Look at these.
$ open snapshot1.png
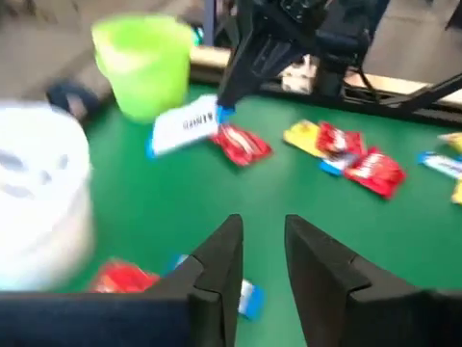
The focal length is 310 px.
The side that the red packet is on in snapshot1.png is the right.
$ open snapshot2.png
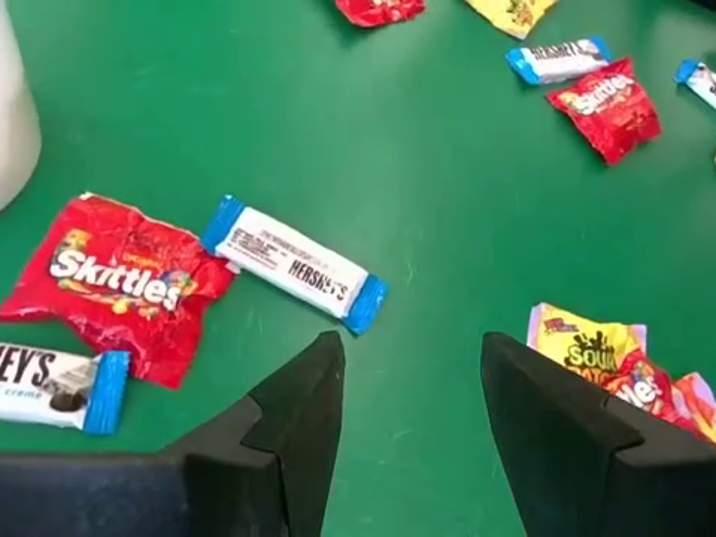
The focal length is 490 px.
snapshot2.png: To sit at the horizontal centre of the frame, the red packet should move right.
